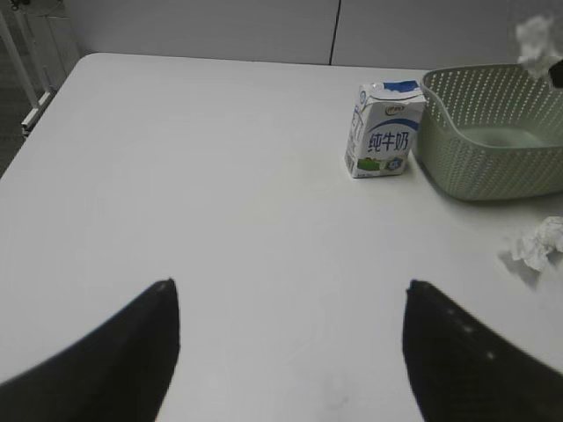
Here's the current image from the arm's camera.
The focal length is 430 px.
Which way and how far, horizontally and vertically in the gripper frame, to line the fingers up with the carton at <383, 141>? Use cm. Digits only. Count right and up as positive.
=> [+10.3, -3.8]
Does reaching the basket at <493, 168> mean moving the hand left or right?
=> right
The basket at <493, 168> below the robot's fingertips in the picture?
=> no
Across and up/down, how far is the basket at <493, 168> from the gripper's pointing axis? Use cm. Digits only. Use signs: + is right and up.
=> [+19.8, -5.1]
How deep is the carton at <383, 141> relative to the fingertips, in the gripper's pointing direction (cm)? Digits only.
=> 35.1
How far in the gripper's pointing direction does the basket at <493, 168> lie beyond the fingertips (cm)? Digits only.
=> 29.8
